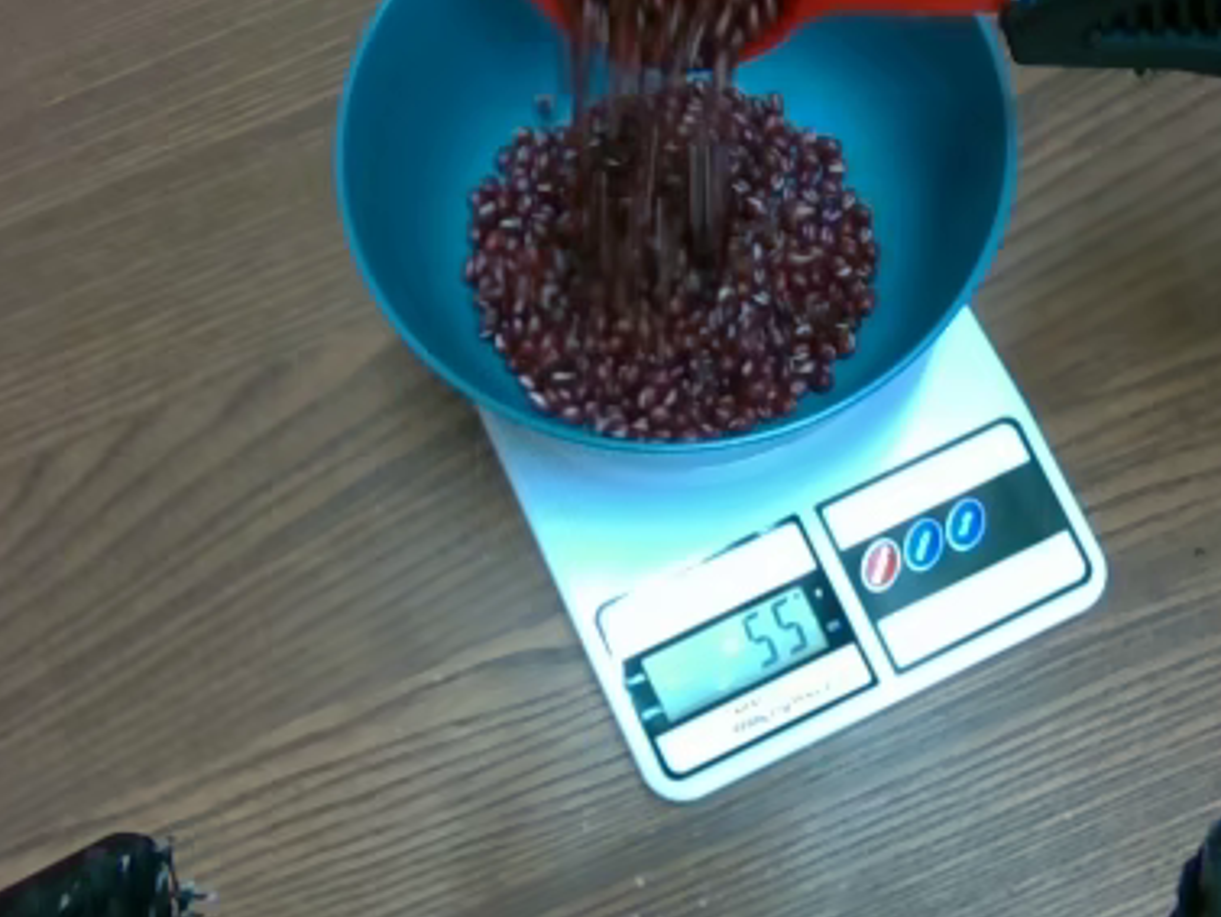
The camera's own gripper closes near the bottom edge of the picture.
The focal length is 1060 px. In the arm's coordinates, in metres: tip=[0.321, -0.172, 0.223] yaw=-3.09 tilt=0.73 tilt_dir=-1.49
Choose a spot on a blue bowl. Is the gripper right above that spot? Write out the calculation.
Blue bowl: pixel (892, 82)
Spot straight below the gripper: (704, 842)
Offset right in the image ≈ 0.055 m
Offset up in the image ≈ 0.212 m
Image right, in the arm's axes = (cos(yaw), sin(yaw)) = (cos(-3.09), sin(-3.09)) = (-0.999, -0.052)
Image up, in the arm's axes = (-sin(yaw), cos(yaw)) = (0.052, -0.999)
Move = offset right × image right + offset up × image up = 0.055 × (-0.999, -0.052) + 0.212 × (0.052, -0.999) = (-0.044, -0.215) m
Target = tip + move = (0.321, -0.172) + (-0.044, -0.215) = (0.277, -0.387) m
Distance to move = √((-0.044)² + (-0.215)²) = 0.219 m
Lined up (within 0.02 m)? 0.219 ≥ 0.02, so no
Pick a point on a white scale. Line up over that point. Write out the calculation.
White scale: pixel (798, 575)
Spot straight below the gripper: (704, 842)
Offset right in the image ≈ 0.028 m
Offset up in the image ≈ 0.077 m
Image right, in the arm's axes = (cos(yaw), sin(yaw)) = (cos(-3.09), sin(-3.09)) = (-0.999, -0.052)
Image up, in the arm's axes = (-sin(yaw), cos(yaw)) = (0.052, -0.999)
Move = offset right × image right + offset up × image up = 0.028 × (-0.999, -0.052) + 0.077 × (0.052, -0.999) = (-0.024, -0.078) m
Target = tip + move = (0.321, -0.172) + (-0.024, -0.078) = (0.297, -0.250) m
Distance to move = √((-0.024)² + (-0.078)²) = 0.082 m
Lined up already (within 0.02 m)? 0.082 ≥ 0.02, so no
